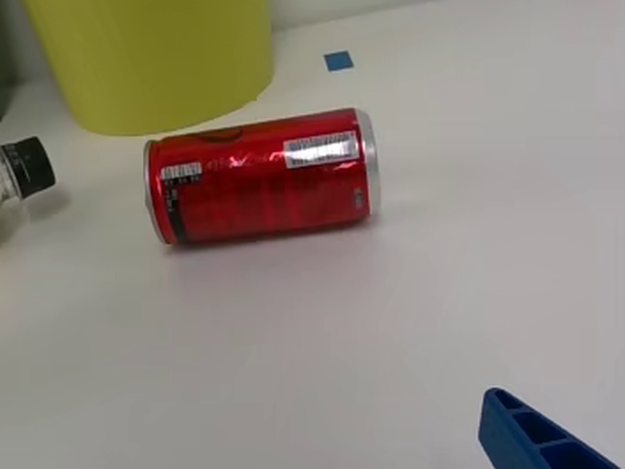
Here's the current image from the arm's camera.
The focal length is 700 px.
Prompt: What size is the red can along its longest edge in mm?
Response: 103 mm

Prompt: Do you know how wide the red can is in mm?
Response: 51 mm

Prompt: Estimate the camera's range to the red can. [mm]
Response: 307 mm

